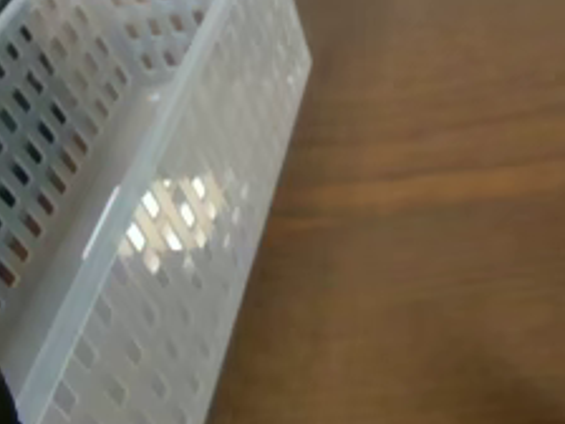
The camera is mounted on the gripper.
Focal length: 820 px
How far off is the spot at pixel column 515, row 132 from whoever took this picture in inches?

roughly 13.2in

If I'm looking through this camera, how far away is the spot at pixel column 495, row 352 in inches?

roughly 10.6in

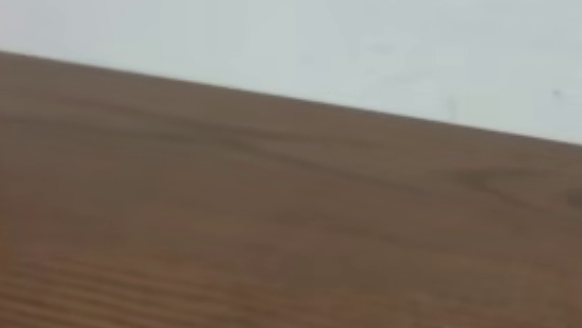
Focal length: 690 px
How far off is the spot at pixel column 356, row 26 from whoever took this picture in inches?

roughly 23.8in

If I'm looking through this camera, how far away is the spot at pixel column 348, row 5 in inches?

roughly 23.5in

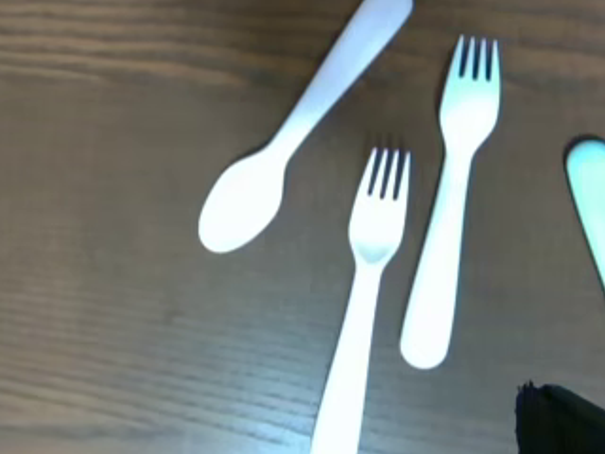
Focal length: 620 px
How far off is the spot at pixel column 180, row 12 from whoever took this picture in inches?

roughly 12.4in

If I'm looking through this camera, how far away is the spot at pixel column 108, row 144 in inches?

roughly 12.5in

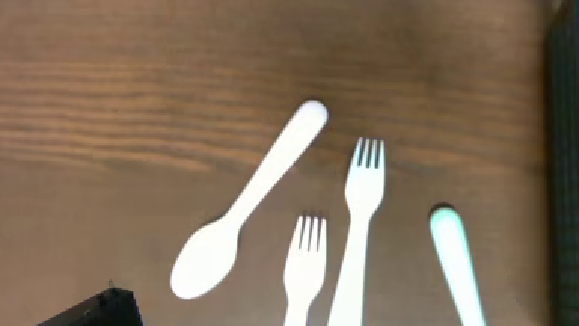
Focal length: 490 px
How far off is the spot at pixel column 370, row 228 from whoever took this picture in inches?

roughly 13.3in

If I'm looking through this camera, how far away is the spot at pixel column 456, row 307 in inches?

roughly 12.6in

